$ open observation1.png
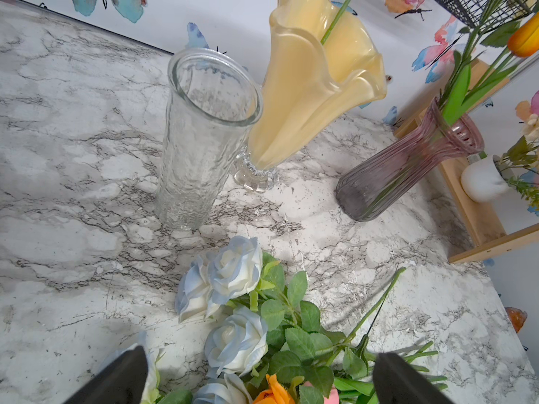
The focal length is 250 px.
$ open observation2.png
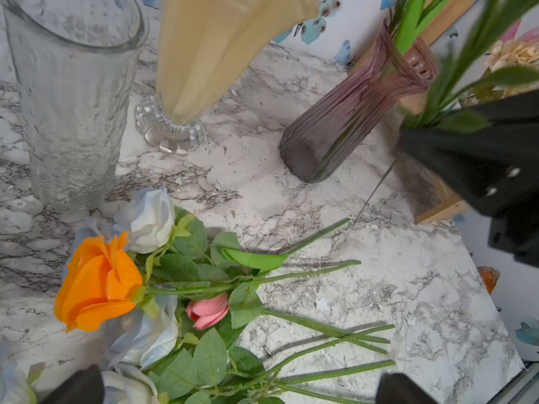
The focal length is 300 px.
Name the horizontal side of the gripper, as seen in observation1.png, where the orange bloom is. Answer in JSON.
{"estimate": "right"}
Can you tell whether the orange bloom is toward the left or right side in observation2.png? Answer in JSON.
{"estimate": "left"}
